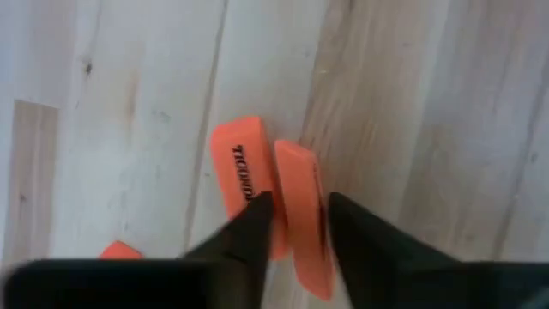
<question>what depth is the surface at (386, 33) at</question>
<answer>about 10.4 cm</answer>
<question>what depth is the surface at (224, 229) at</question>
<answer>about 7.4 cm</answer>
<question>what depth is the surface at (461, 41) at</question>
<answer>about 9.7 cm</answer>
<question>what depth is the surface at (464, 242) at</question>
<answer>about 10.0 cm</answer>
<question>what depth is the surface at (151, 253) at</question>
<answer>about 14.2 cm</answer>
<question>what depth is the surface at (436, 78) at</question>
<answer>about 10.0 cm</answer>
